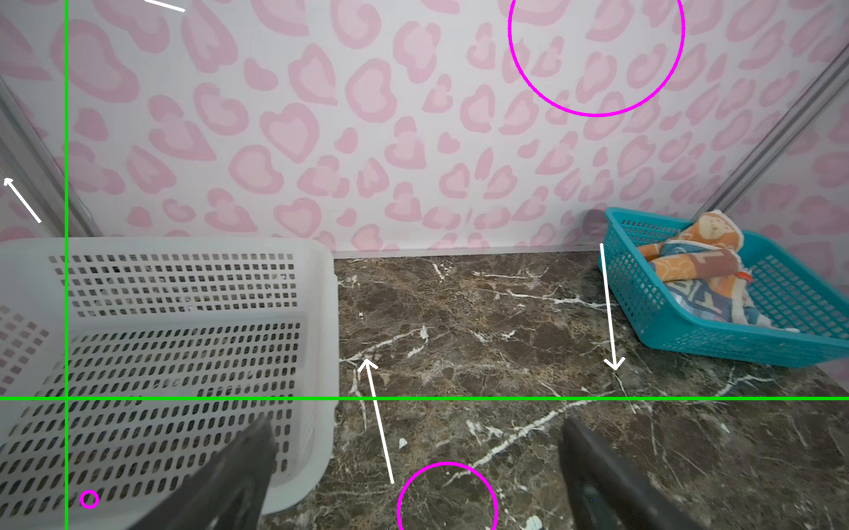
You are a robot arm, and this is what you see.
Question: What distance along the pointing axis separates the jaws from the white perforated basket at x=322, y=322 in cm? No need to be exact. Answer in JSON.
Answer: {"value_cm": 18}

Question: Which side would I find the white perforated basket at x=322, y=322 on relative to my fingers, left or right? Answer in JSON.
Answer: {"value": "left"}

